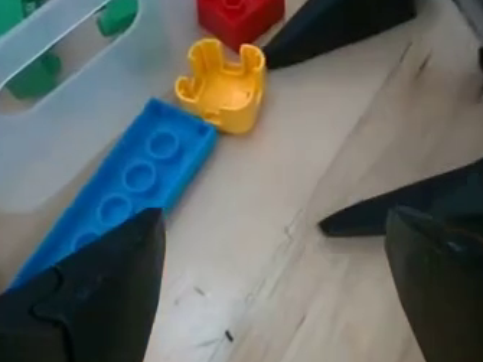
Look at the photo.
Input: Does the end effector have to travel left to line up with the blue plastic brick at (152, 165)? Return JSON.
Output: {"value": true}
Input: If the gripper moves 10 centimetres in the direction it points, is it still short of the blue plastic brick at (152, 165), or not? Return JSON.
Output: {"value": false}
